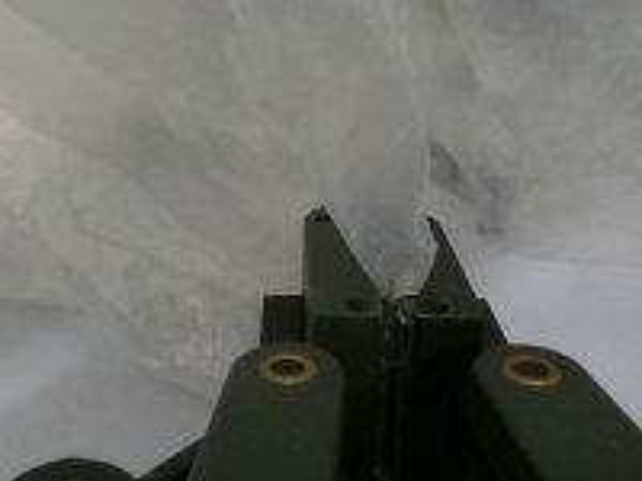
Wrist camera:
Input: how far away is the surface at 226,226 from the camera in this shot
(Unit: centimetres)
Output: Somewhere near 11.1 cm.
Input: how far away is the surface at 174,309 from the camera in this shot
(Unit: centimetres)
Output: Somewhere near 10.3 cm.
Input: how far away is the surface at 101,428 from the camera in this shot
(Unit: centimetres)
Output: Somewhere near 10.2 cm.
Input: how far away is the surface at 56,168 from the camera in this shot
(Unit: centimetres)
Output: Somewhere near 11.1 cm.
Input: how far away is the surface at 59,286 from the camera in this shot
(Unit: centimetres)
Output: Somewhere near 10.3 cm.
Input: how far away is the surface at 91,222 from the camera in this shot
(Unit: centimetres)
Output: Somewhere near 10.7 cm.
